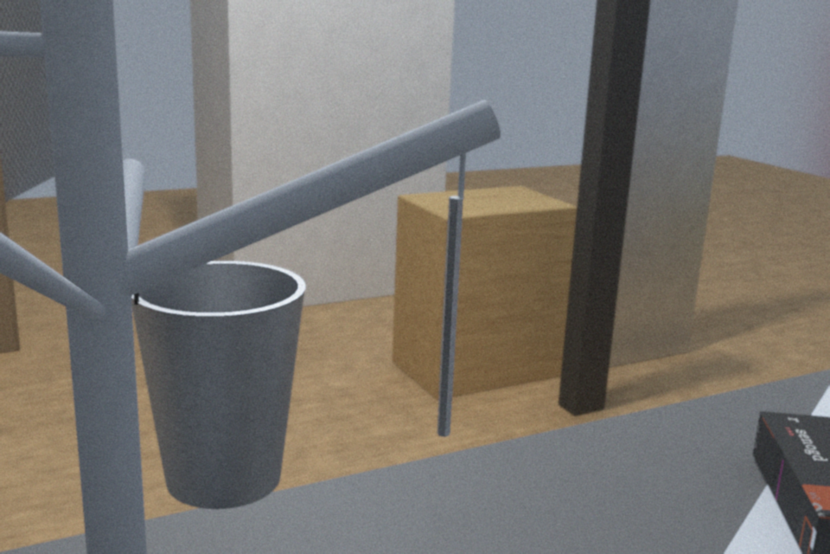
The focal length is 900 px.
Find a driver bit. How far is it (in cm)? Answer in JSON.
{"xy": [450, 314], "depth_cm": 27.0}
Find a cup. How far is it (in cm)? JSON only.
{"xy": [220, 377], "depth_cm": 37.1}
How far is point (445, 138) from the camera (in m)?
0.250
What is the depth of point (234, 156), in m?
2.839
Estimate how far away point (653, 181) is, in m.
2.562
